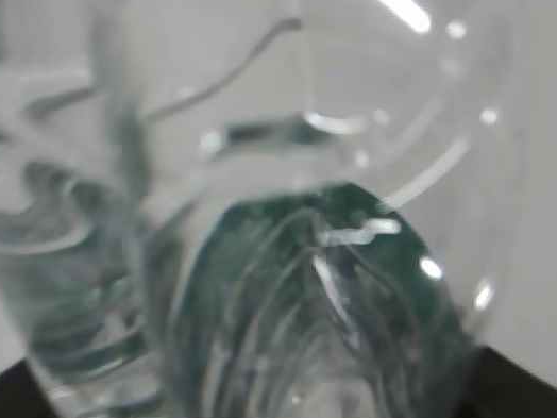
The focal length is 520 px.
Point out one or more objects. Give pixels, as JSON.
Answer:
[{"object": "clear ribbed bottle", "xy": [237, 206]}]

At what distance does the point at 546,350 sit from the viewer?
1.134 feet

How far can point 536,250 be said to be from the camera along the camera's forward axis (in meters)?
0.345

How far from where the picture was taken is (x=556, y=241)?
13.40 inches

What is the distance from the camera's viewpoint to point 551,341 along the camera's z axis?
34.4 centimetres
